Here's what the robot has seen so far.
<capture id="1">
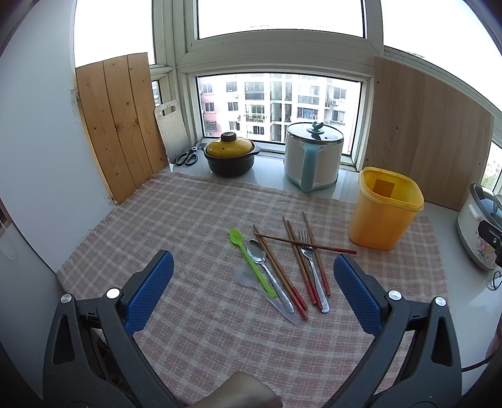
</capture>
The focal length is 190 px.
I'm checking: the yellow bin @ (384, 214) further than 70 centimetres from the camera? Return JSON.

{"estimate": false}

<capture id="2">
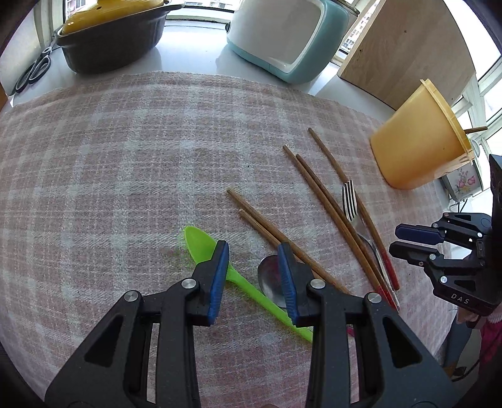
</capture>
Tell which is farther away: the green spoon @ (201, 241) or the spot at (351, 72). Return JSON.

{"estimate": "spot at (351, 72)"}

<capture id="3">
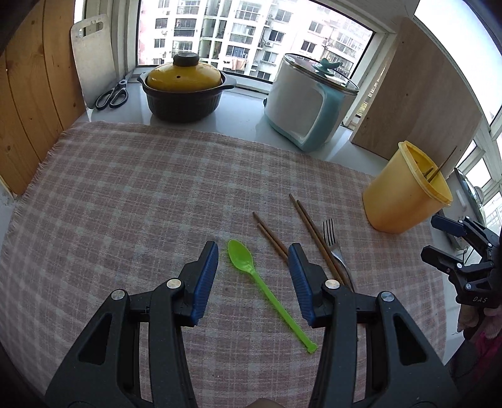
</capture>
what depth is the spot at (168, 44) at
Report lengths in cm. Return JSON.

{"estimate_cm": 37.3}

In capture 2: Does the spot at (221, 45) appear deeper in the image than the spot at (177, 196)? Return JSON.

{"estimate": true}

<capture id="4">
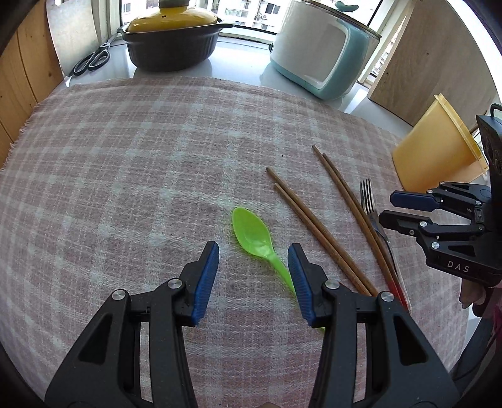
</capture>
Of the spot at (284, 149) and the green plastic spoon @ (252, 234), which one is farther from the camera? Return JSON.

{"estimate": "spot at (284, 149)"}

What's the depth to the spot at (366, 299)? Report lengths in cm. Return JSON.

{"estimate_cm": 6.5}

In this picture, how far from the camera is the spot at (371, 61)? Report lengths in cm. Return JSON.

{"estimate_cm": 31.9}

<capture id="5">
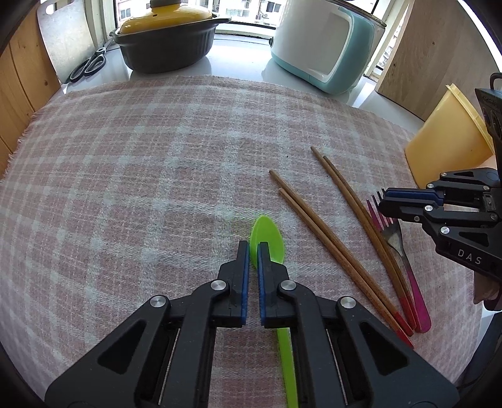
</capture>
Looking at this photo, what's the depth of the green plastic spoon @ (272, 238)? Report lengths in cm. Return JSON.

{"estimate_cm": 13.0}

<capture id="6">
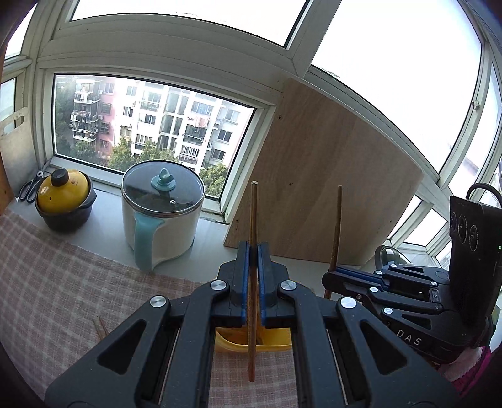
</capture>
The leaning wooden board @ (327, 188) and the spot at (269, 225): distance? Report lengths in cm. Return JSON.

{"estimate_cm": 16.2}

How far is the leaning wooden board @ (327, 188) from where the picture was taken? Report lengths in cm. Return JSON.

{"estimate_cm": 43.1}

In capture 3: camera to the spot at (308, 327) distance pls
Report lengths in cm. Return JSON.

{"estimate_cm": 18.8}

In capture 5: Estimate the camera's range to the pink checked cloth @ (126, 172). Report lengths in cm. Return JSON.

{"estimate_cm": 13.9}

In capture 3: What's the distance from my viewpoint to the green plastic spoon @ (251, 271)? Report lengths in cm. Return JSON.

{"estimate_cm": 21.1}

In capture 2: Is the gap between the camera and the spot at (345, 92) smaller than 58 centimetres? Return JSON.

{"estimate": true}

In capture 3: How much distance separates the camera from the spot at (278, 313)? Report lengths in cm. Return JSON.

{"estimate_cm": 19.3}

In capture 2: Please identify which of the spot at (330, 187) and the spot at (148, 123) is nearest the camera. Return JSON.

{"estimate": "spot at (148, 123)"}

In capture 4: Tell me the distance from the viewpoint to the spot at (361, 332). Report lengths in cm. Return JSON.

{"estimate_cm": 12.6}

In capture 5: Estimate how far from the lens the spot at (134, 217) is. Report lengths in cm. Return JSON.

{"estimate_cm": 12.5}

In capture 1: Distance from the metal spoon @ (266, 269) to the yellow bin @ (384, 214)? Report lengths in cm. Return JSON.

{"estimate_cm": 24.2}

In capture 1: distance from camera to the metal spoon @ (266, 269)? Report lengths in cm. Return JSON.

{"estimate_cm": 34.1}

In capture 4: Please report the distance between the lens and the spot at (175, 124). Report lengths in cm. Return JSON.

{"estimate_cm": 18.1}

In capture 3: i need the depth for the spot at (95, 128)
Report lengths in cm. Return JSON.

{"estimate_cm": 27.4}

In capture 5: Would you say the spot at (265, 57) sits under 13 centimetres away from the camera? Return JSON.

{"estimate": false}

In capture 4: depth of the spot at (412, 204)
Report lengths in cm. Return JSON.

{"estimate_cm": 15.0}

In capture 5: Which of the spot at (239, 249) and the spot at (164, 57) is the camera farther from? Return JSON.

{"estimate": "spot at (164, 57)"}

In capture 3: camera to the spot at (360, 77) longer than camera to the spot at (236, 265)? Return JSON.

{"estimate": true}

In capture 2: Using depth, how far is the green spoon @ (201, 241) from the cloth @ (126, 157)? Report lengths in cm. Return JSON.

{"estimate_cm": 9.0}

